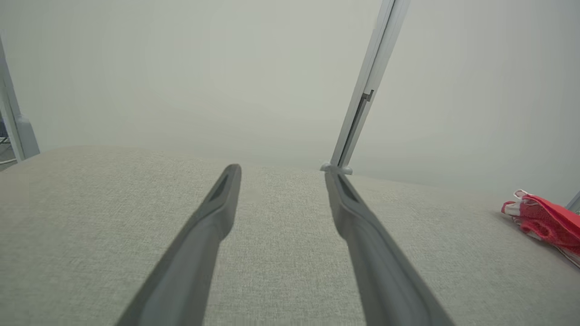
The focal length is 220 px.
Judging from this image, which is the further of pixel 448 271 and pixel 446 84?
pixel 446 84

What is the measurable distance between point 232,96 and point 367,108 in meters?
0.416

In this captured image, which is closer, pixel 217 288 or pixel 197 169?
pixel 217 288

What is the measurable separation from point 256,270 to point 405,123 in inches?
27.04

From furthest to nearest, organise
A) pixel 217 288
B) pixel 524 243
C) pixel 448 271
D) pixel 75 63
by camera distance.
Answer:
pixel 75 63, pixel 524 243, pixel 448 271, pixel 217 288

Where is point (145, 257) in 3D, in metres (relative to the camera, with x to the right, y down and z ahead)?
(-0.140, 0.100, 0.210)

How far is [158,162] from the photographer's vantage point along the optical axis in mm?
378

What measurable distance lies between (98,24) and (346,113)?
726mm

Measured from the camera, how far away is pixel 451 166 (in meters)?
0.804

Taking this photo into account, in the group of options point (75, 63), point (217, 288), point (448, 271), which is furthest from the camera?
point (75, 63)

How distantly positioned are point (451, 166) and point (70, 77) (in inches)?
50.04

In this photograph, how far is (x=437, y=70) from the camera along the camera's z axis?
0.648 metres

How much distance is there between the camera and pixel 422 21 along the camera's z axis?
588 millimetres

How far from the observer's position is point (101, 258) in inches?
7.91

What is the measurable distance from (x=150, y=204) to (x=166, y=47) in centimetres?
49.5

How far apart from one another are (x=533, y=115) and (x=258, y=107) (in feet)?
3.075

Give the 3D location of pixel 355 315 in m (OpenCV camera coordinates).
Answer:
(0.061, 0.148, 0.200)

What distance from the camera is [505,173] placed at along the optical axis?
82.7cm

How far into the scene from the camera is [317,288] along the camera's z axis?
216mm

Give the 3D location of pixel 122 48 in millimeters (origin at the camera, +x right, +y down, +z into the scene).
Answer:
(-453, -289, 581)

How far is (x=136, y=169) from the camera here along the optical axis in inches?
13.56

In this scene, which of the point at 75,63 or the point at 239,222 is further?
the point at 75,63

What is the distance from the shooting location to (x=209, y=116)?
676 mm
